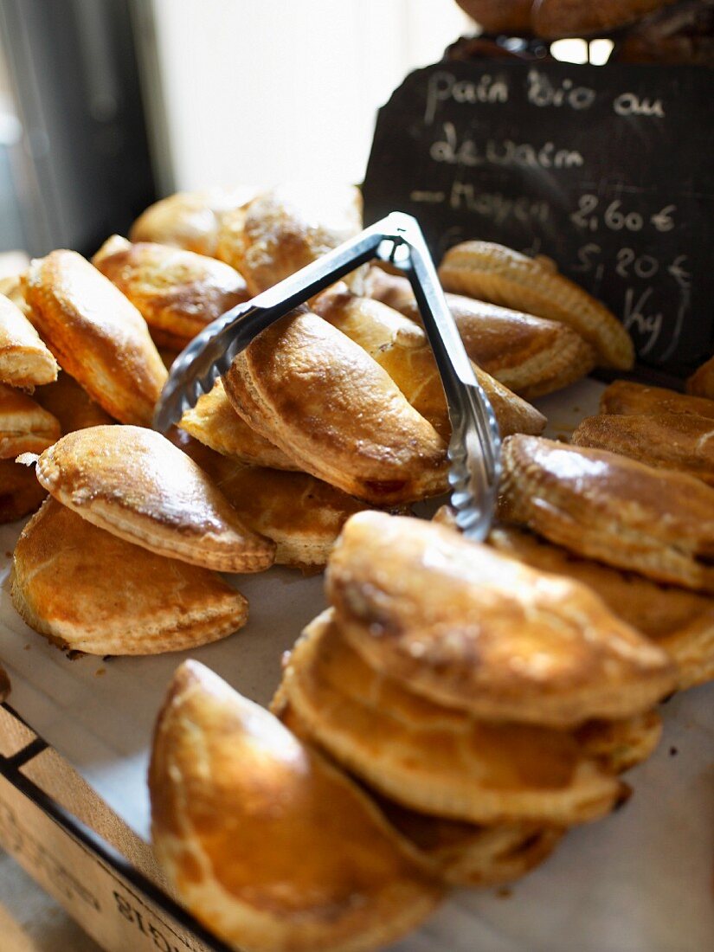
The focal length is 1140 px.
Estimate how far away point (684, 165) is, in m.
0.712
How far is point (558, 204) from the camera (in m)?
0.777
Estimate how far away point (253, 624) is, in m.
0.578
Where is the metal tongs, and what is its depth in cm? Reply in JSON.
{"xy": [439, 334], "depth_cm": 58.4}
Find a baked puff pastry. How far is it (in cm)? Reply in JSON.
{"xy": [485, 628], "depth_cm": 42.9}
